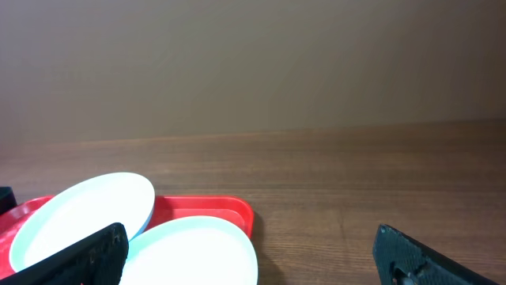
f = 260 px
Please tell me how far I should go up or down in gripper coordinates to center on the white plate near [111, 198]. The gripper should go 18.7 cm down.
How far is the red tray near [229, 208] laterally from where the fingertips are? Something like 3.3 cm left.
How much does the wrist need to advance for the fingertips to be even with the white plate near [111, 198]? 26.8 cm along the approach axis.
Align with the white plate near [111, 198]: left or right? For the white plate near [111, 198], it's left.
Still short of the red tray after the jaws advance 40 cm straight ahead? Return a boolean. false
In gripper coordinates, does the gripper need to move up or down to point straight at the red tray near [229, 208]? Go down.
